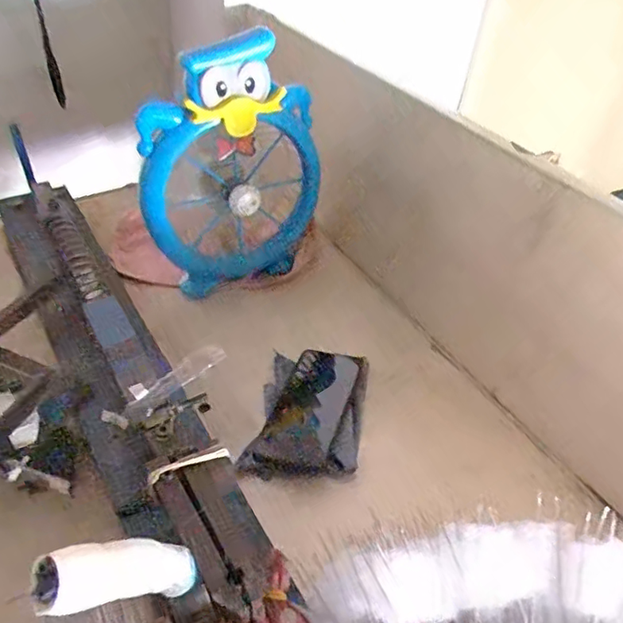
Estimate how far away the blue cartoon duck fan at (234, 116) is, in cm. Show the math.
Edges: (227, 39), (227, 283)
Real size ≈ 30.0 cm
Size in the image = 283 - 39 = 244 px
Focal length ≈ 550 px
Depth = focal length × real size / size in the image = 550 × 30.0 / 244 = 67.6 cm
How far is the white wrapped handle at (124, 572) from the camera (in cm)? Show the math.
Edges: (32, 587), (194, 560)
Real size ≈ 8.1 cm
Size in the image = √((194 - 32)² + (587 - 560)²) = 164 px
Depth = focal length × real size / size in the image = 550 × 8.1 / 164 = 27.2 cm
